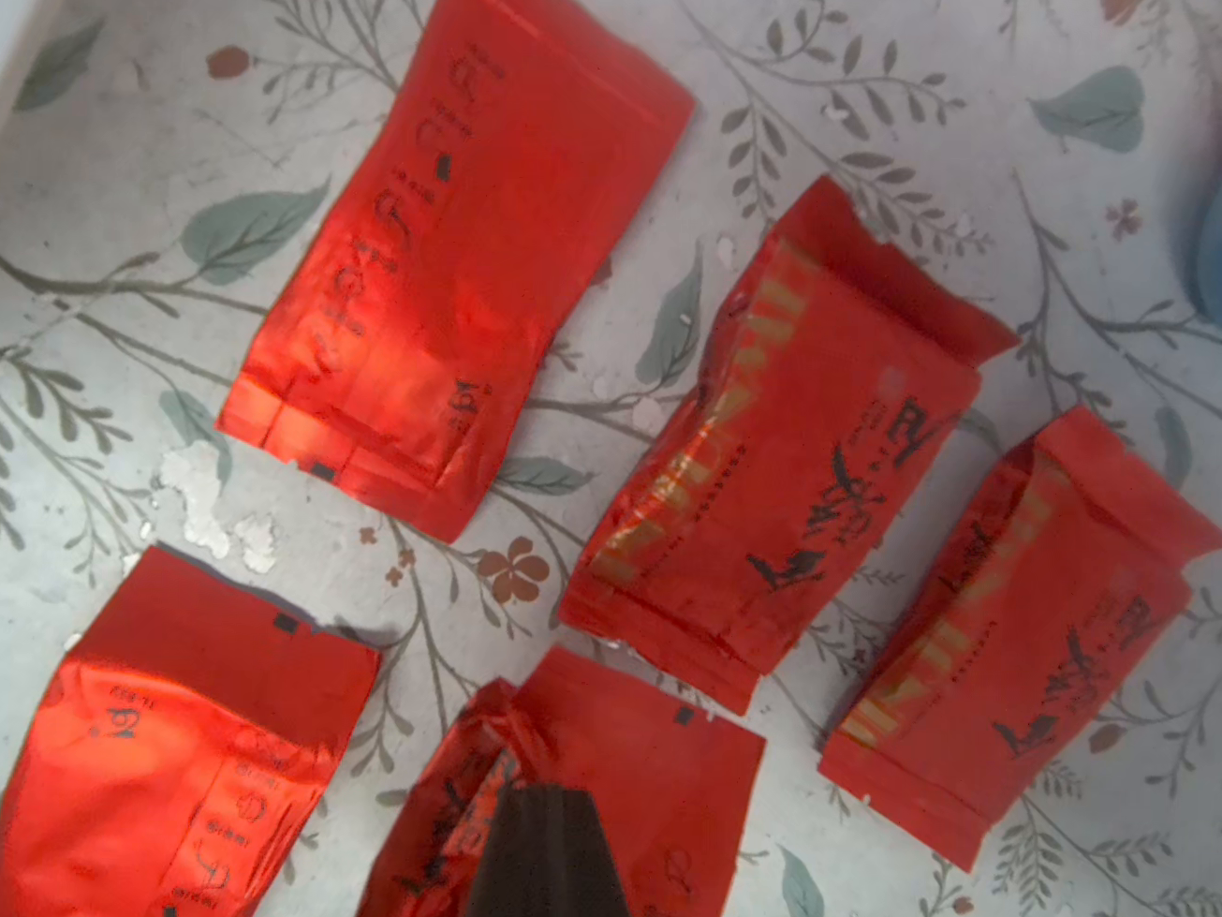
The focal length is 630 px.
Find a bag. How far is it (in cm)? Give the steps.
Position in the image: (1053, 594)
Endpoints: (871, 805), (1148, 467)
Size in pixels = sqrt((1148 - 871)**2 + (805 - 467)**2) = 437 px
Physical size ~ 10.4 cm
Distance from the camera = focal length * physical size / size in pixels = 630 * 10.4 / 437 = 15.0 cm
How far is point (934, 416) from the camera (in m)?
0.131
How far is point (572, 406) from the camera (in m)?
0.145
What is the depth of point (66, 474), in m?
0.130
